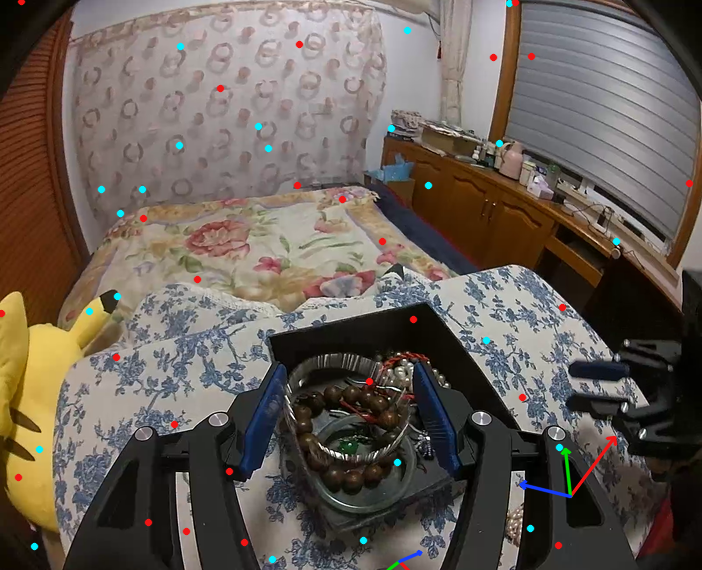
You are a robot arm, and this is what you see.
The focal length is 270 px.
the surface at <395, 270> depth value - 74.2 cm.
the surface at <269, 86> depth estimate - 134.0 cm.
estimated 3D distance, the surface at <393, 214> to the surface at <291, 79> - 127.9 cm.
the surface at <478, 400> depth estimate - 16.7 cm.
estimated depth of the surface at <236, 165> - 161.2 cm.
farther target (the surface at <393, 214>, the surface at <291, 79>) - The surface at <291, 79>.
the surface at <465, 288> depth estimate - 32.8 cm.
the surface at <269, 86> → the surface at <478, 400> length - 200.5 cm.
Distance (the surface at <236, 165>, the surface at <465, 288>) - 184.9 cm.
